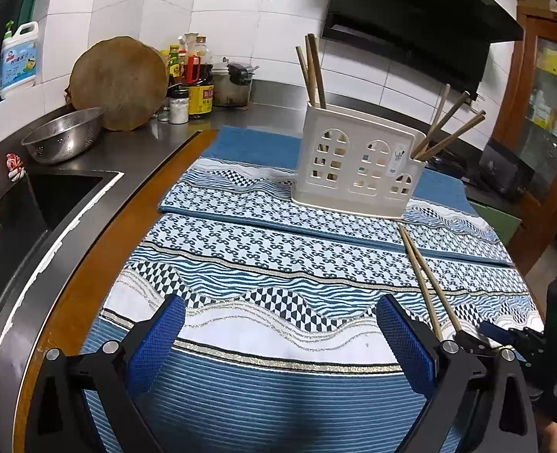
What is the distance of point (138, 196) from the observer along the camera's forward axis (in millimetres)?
327

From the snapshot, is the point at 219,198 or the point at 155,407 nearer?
the point at 155,407

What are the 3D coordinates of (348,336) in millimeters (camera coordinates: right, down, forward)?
(65, 102, 199)

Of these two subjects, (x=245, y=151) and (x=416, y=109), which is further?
(x=416, y=109)

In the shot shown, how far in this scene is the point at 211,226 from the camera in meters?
0.288

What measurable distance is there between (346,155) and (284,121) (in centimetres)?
58.6

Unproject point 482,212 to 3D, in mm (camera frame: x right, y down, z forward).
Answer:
(861, -64, 737)

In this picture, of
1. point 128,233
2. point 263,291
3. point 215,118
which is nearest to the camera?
point 263,291

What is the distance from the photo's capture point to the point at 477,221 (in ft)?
1.390

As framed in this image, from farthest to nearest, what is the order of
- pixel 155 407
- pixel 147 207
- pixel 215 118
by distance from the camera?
pixel 215 118
pixel 147 207
pixel 155 407

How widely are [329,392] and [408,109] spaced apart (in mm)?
1296

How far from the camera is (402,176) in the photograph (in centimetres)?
31.2

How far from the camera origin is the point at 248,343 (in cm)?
18.3

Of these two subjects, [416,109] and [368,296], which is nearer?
[368,296]

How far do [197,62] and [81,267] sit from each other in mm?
694

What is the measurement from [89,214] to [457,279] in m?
0.562

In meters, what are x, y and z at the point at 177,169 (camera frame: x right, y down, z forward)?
(-0.182, -0.103, 0.398)

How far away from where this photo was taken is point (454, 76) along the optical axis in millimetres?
788

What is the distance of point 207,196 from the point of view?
1.068 feet

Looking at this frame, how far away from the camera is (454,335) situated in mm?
202

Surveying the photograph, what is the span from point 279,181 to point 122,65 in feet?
1.907

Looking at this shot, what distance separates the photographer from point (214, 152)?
0.456 meters

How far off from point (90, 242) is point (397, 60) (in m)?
1.264
